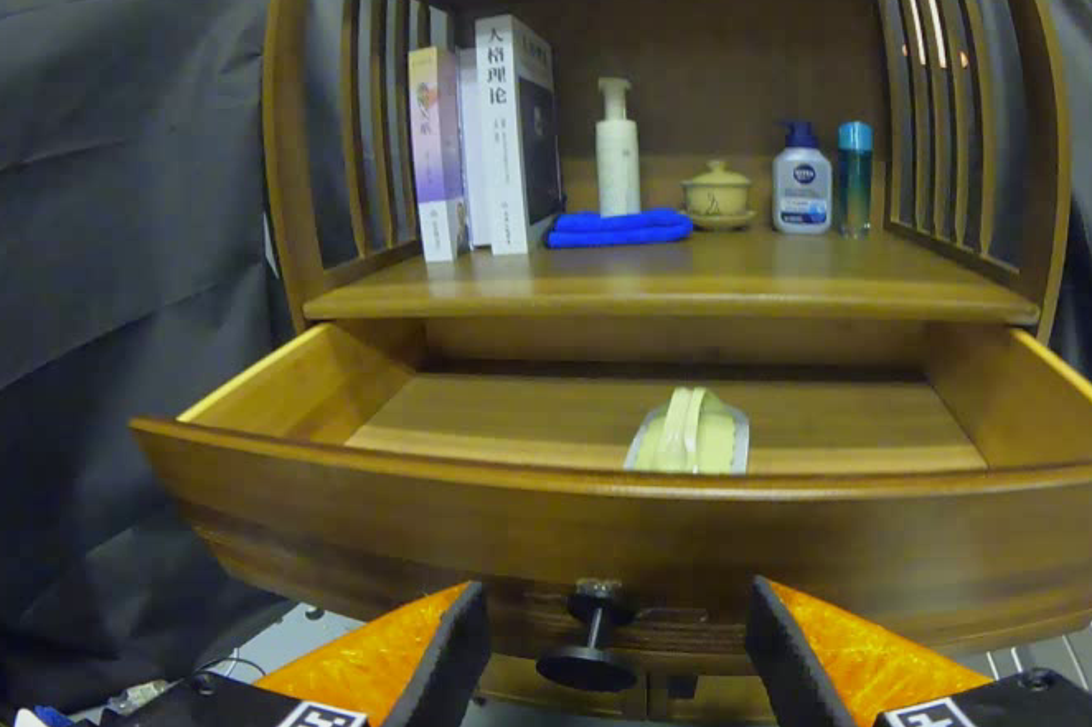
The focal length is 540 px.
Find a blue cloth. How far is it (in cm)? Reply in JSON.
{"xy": [588, 229], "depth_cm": 47.8}
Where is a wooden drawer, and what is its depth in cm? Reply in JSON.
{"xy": [954, 497], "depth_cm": 12.6}
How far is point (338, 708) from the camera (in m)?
0.072
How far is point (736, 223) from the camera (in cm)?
52.7
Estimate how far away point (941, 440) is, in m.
0.334
